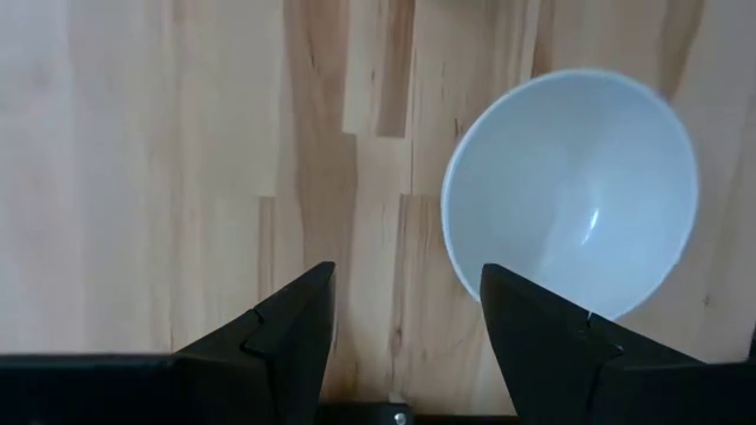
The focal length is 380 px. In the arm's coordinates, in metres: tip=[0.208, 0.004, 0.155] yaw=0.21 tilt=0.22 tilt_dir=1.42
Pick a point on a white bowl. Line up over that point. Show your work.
White bowl: pixel (571, 189)
Where the gripper would land: (376, 208)
Error right in the picture ≈ 0.132 m
Error up in the picture ≈ 0.015 m
Picture right, in the arm's axes = (cos(yaw), sin(yaw)) = (cos(0.21), sin(0.21)) = (0.978, 0.208)
Picture up, in the arm's axes = (-sin(yaw), cos(yaw)) = (-0.208, 0.978)
Move = error right × picture right + error up × picture up = 0.132 × (0.978, 0.208) + 0.015 × (-0.208, 0.978) = (0.126, 0.042) m
Goal = tip + move = (0.208, 0.004) + (0.126, 0.042) = (0.334, 0.046) m
Length of the move = √(0.126² + 0.042²) = 0.133 m
Already lined up (within 0.02 m)? 0.133 ≥ 0.02, so no
